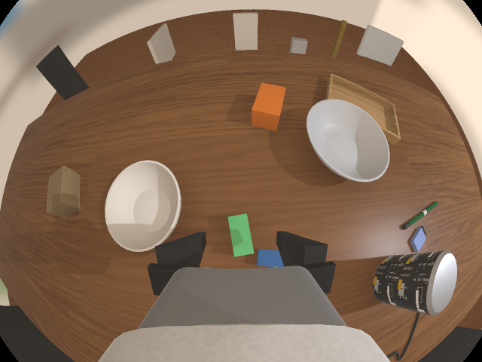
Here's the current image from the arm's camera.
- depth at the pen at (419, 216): 0.194 metres
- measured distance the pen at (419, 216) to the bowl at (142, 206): 0.454 metres
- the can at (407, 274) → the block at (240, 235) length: 0.207 metres
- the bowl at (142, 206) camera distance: 0.228 metres
